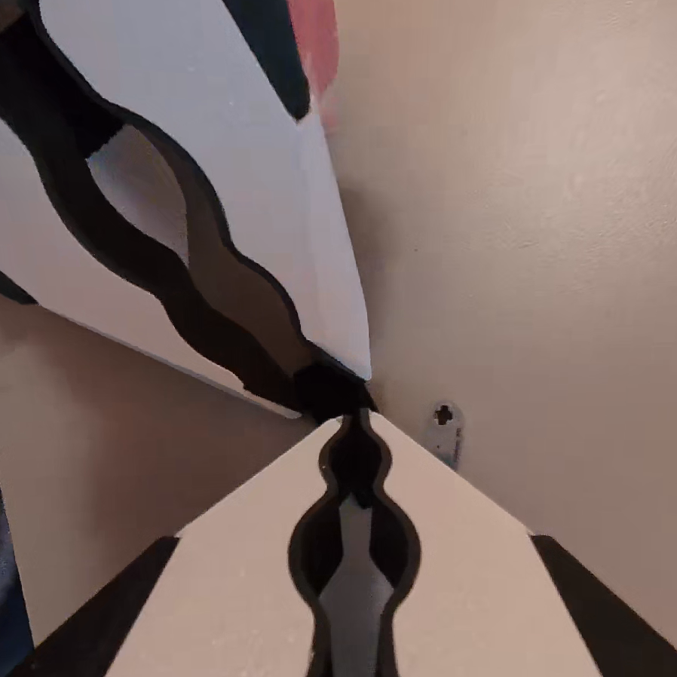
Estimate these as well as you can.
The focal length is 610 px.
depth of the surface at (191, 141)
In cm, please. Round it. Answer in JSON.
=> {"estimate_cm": 11}
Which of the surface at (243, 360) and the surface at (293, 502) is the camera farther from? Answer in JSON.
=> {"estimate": "surface at (243, 360)"}
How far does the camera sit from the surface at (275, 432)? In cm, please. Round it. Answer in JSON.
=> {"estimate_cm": 17}
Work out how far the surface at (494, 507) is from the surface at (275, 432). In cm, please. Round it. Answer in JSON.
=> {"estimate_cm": 9}
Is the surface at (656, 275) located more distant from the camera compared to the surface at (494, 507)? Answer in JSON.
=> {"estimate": true}
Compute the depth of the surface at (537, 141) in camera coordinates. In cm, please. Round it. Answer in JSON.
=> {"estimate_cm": 17}
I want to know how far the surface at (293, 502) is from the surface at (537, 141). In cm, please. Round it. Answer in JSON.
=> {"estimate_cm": 12}
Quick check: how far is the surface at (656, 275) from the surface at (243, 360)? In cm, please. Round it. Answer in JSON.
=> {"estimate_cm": 10}
